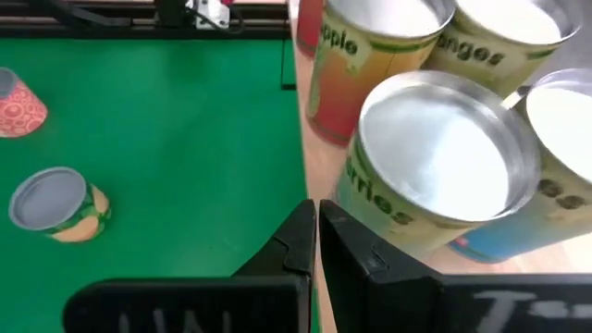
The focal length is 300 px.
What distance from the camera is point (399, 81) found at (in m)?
0.120

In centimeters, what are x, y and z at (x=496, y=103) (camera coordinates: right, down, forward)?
(7.9, -2.4, 11.6)

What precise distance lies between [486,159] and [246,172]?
0.974 ft

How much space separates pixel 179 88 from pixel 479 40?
1.257 ft

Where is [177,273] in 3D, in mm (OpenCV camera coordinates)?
(-120, 112, 309)

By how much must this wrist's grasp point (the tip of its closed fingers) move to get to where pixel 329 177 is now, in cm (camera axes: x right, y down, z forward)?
(1.5, -1.0, 10.1)

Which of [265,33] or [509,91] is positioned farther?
[265,33]

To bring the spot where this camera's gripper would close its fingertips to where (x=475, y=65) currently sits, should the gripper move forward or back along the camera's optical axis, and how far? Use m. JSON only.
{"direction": "forward", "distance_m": 0.054}

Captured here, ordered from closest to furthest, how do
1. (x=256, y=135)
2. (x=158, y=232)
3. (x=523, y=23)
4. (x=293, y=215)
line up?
(x=293, y=215) < (x=523, y=23) < (x=158, y=232) < (x=256, y=135)

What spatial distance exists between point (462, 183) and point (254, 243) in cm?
26.4

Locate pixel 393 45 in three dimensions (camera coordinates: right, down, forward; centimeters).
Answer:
(4.9, -5.8, 14.6)

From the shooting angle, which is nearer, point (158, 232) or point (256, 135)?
point (158, 232)

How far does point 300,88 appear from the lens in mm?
252

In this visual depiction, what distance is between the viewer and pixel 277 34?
49.1cm

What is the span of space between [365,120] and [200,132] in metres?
0.322

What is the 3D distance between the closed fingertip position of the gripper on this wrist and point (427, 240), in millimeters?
44

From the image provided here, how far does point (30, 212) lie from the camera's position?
27.9cm

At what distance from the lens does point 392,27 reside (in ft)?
0.479

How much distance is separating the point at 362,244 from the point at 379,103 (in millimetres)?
65

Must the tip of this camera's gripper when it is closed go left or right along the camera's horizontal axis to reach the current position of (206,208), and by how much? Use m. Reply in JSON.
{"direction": "left", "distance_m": 0.111}

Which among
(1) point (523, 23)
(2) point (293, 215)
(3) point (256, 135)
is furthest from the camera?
(3) point (256, 135)

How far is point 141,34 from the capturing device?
0.468 metres

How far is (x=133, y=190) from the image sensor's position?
0.350m

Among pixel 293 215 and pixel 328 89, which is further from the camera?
pixel 328 89

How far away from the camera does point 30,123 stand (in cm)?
37.1

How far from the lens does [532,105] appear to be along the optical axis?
4.81 inches
